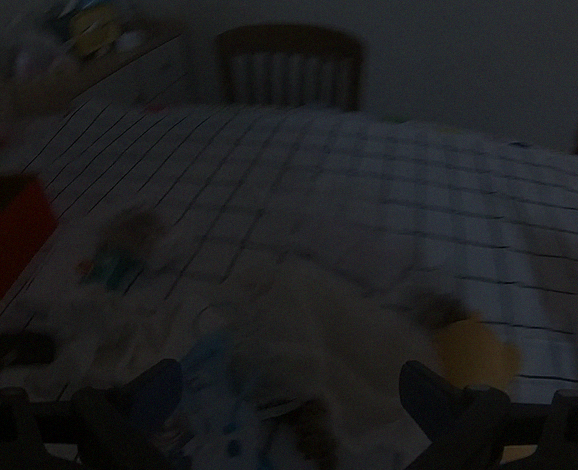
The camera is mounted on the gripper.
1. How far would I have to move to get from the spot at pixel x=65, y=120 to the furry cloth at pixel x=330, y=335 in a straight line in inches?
22.6 inches.
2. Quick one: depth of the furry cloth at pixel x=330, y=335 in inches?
10.1 inches.
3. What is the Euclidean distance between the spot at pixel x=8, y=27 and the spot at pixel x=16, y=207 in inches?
22.5 inches.
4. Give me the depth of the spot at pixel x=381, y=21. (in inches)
42.2 inches.
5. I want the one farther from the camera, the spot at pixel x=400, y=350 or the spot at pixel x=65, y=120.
The spot at pixel x=65, y=120.
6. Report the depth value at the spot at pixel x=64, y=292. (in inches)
11.7 inches.
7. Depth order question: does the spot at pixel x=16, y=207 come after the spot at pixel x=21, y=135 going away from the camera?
No.
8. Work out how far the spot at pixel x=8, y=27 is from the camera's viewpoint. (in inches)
24.7 inches.
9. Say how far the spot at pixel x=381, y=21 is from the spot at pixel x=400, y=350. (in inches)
42.9 inches.
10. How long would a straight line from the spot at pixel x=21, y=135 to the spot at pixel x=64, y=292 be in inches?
20.9 inches.
